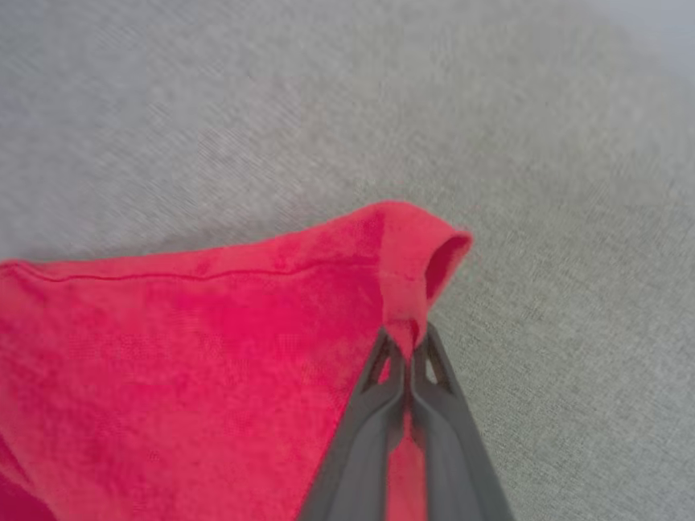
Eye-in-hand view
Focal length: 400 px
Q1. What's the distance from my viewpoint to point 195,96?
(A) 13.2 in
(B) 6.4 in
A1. (B)

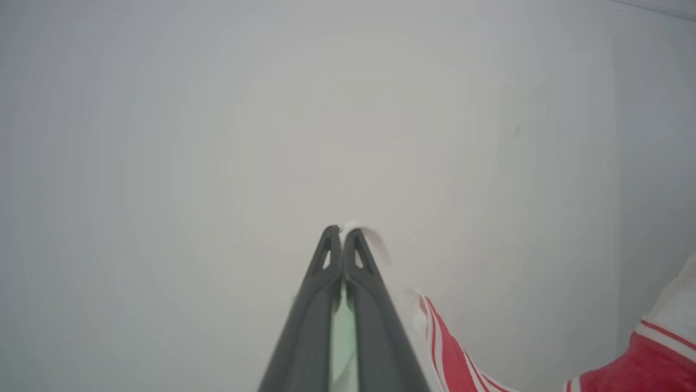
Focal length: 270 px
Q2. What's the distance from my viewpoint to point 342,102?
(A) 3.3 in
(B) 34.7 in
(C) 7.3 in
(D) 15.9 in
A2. (D)

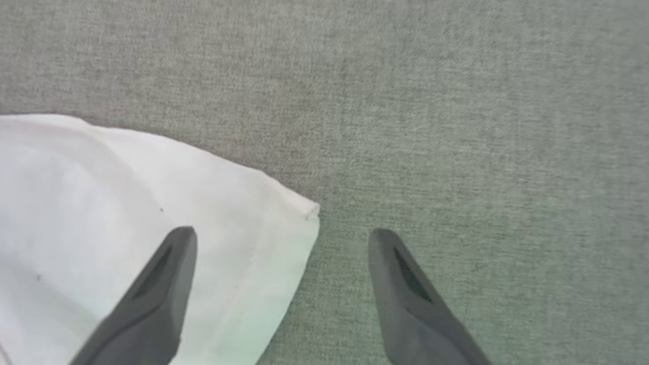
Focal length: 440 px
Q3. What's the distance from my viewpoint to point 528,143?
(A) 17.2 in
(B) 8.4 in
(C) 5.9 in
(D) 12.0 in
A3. (C)

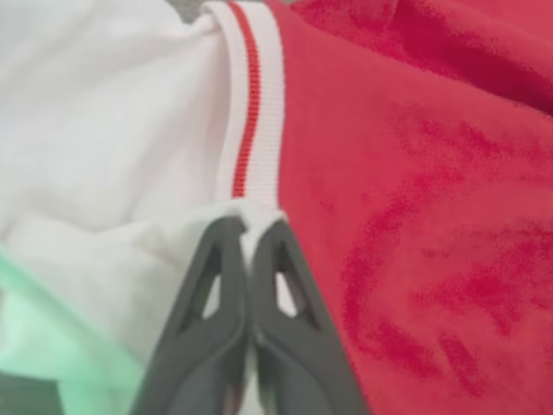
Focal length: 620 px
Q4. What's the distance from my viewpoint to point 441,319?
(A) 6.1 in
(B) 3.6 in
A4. (A)

